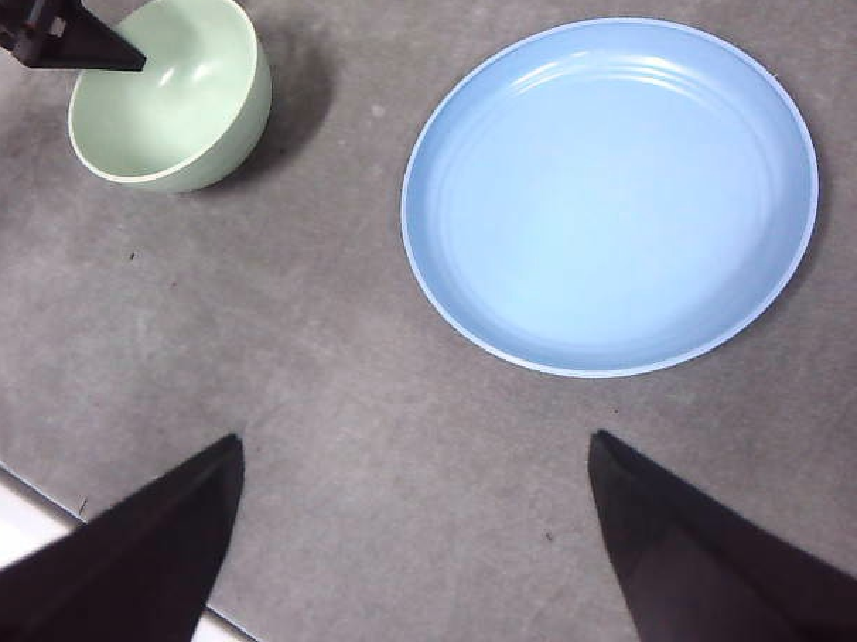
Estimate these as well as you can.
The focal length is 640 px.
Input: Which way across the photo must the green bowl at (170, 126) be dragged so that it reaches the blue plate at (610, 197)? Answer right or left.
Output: right
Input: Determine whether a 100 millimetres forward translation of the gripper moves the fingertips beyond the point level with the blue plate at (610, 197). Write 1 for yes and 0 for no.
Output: 0
